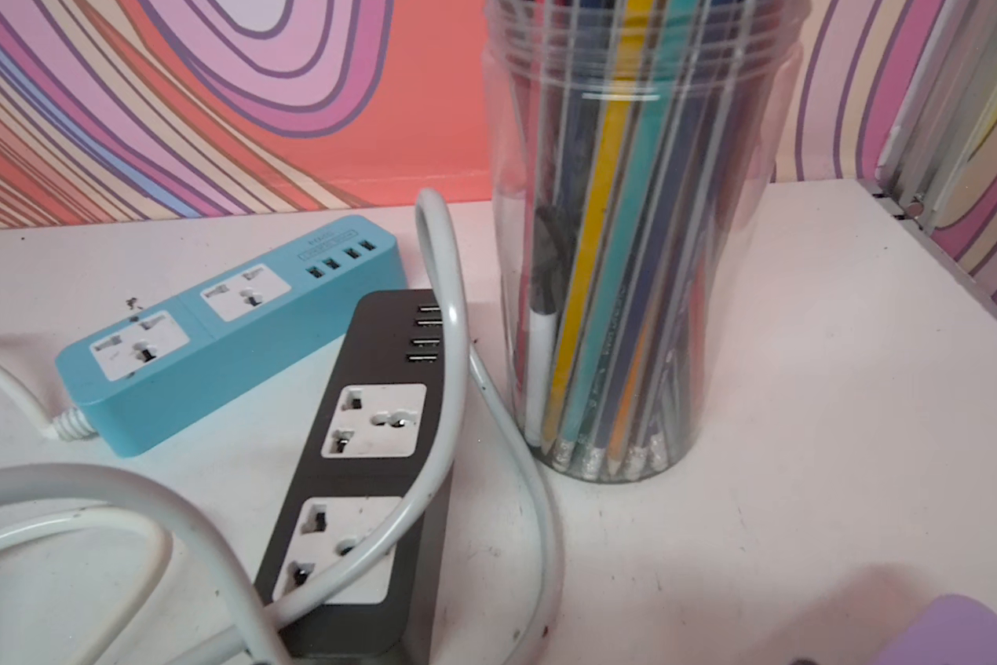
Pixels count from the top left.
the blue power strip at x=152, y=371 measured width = 5.7 centimeters.
